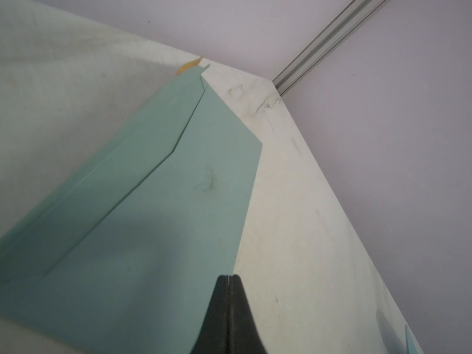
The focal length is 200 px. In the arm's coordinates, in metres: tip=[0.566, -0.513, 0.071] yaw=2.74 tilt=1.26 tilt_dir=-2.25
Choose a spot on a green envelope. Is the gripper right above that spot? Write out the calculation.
Green envelope: at (151, 229)
Spot straight below the gripper: (189, 298)
Offset right in the image ≈ -0.032 m
Offset up in the image ≈ 0.031 m
Image right, in the arm's axes = (cos(yaw), sin(yaw)) = (cos(2.74), sin(2.74)) = (-0.920, 0.391)
Image up, in the arm's axes = (-sin(yaw), cos(yaw)) = (-0.391, -0.920)
Move = offset right × image right + offset up × image up = -0.032 × (-0.920, 0.391) + 0.031 × (-0.391, -0.920) = (0.017, -0.041) m
Target = tip + move = (0.566, -0.513) + (0.017, -0.041) = (0.583, -0.554) m
Length of the move = √(0.017² + (-0.041)²) = 0.044 m
Lined up (within 0.02 m)? 0.044 ≥ 0.02, so no
